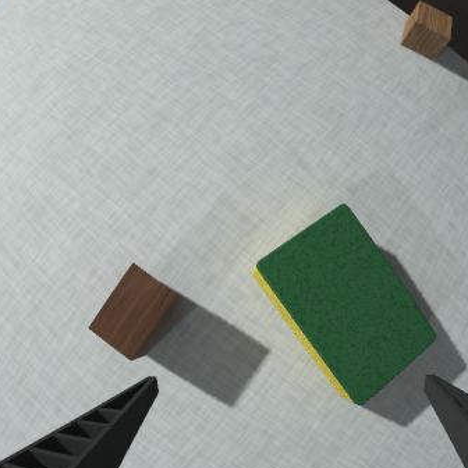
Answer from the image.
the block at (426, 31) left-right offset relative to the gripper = 12.9 cm to the right
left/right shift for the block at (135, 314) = 8.8 cm to the left
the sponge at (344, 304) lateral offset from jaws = 3.4 cm to the right
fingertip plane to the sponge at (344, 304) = 11.7 cm
